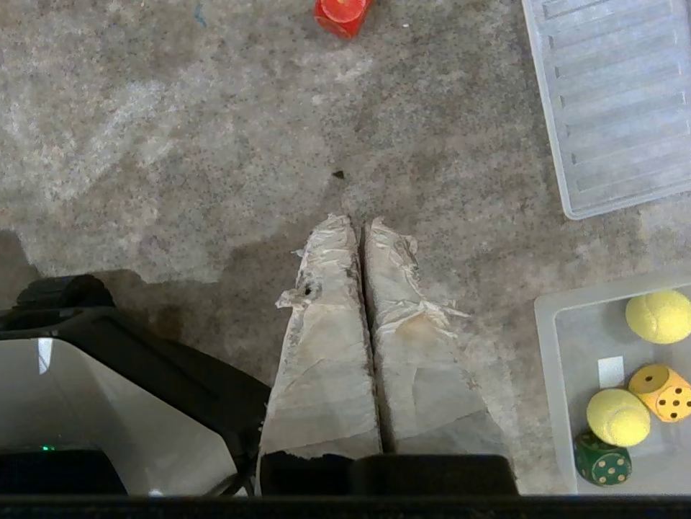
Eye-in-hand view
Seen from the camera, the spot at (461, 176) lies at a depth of 55 cm.
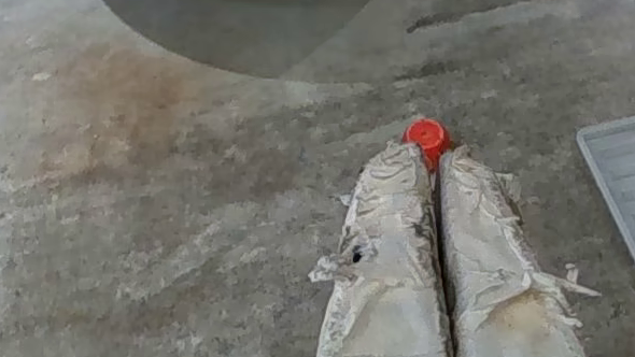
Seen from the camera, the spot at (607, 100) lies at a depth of 90 cm.
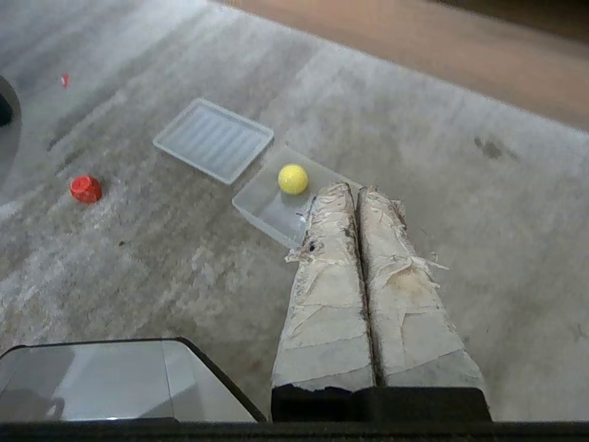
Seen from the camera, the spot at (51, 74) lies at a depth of 126 cm.
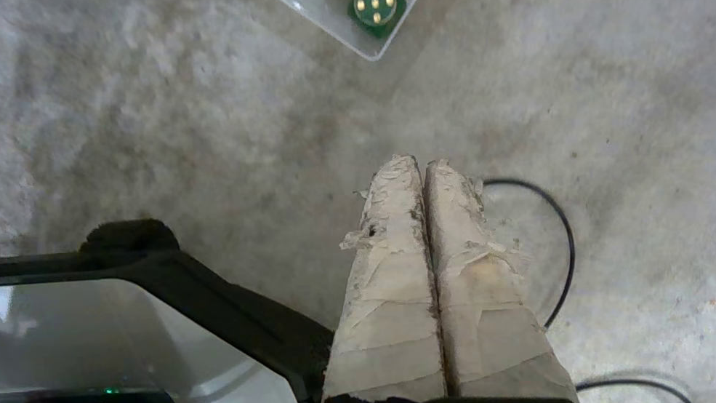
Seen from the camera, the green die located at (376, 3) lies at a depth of 49 cm.
